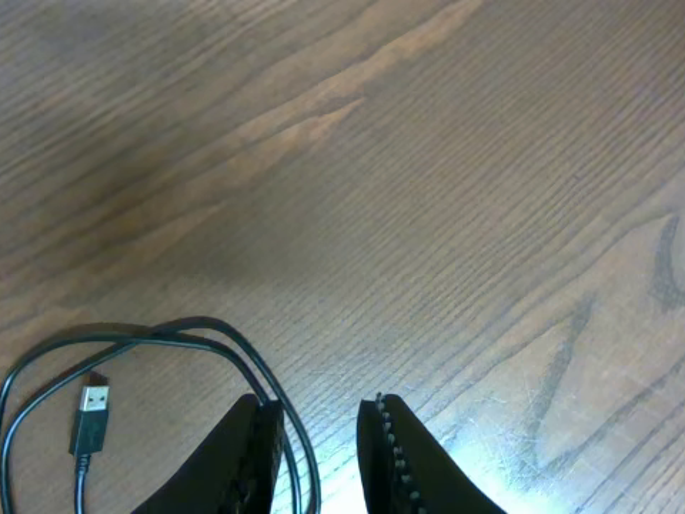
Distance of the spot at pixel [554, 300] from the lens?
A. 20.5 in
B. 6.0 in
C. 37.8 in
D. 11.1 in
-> D
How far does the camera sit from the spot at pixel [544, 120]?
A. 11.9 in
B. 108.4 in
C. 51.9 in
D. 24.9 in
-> A
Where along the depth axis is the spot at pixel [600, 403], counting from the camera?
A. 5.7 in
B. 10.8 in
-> B
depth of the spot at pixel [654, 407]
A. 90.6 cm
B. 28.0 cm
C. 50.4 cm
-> B
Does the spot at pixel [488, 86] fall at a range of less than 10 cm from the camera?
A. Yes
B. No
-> B
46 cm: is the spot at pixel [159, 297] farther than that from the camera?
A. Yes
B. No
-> B
